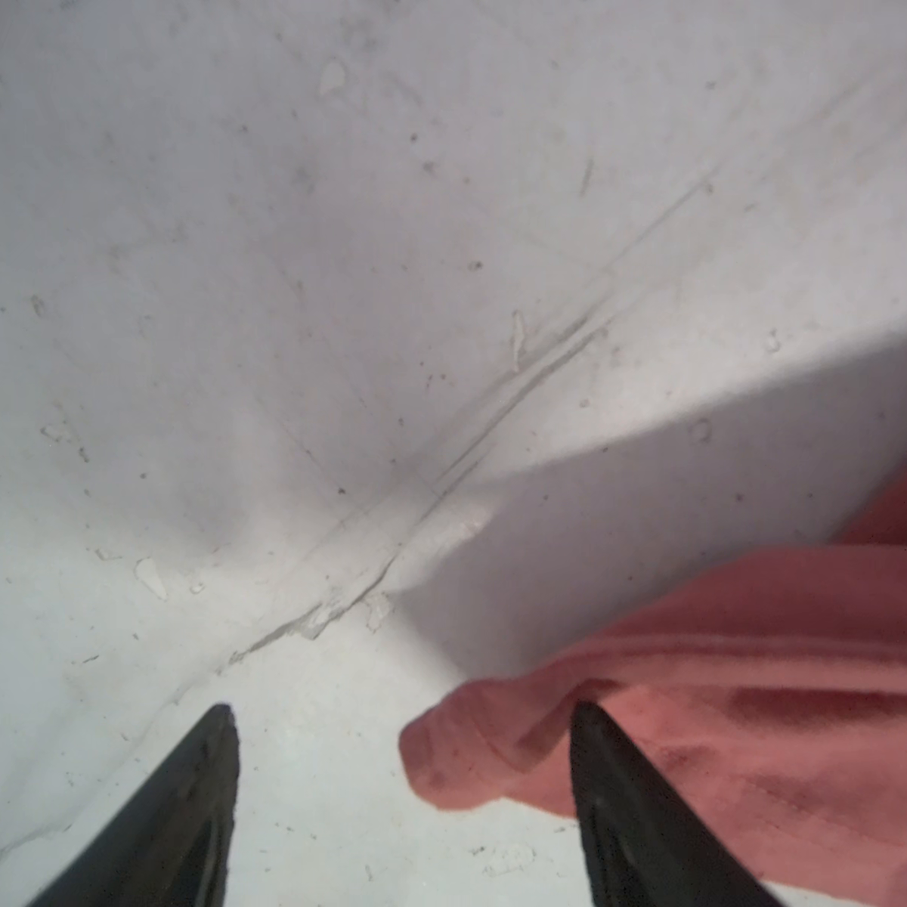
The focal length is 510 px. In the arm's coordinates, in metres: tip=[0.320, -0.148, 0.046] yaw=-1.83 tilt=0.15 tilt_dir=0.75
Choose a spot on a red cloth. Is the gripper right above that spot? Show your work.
Red cloth: at (883, 697)
Spot straight below the gripper: (427, 629)
Error right in the picture ≈ 0.086 m
Error up in the picture ≈ 0.007 m (measured in the arm's xy plane; from this camera angle, the point appears below the landing spot)
Picture right, in the arm's axes = (cos(yaw), sin(yaw)) = (cos(-1.83), sin(-1.83)) = (-0.256, -0.967)
Picture up, in the arm's axes = (-sin(yaw), cos(yaw)) = (0.967, -0.256)
Move = error right × picture right + error up × picture up = 0.086 × (-0.256, -0.967) + 0.007 × (0.967, -0.256) = (-0.015, -0.085) m
Target = tip + move = (0.320, -0.148) + (-0.015, -0.085) = (0.305, -0.233) m
Length of the move = √((-0.015)² + (-0.085)²) = 0.086 m
Lined up (within 0.02 m)? 0.086 ≥ 0.02, so no
